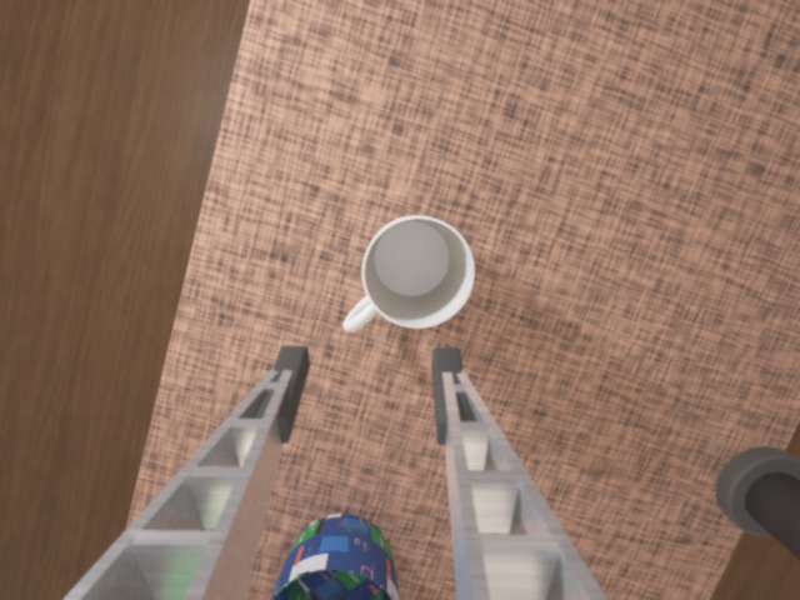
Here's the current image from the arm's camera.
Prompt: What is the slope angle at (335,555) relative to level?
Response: Around 88°

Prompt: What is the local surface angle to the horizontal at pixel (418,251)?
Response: Around 0°

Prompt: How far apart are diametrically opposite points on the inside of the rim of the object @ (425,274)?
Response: Around 7.7 centimeters

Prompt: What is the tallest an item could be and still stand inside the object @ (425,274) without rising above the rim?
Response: Around 9.5 centimeters

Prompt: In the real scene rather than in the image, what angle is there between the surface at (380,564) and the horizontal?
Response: Around 86°

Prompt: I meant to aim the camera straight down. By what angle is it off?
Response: Around 11°

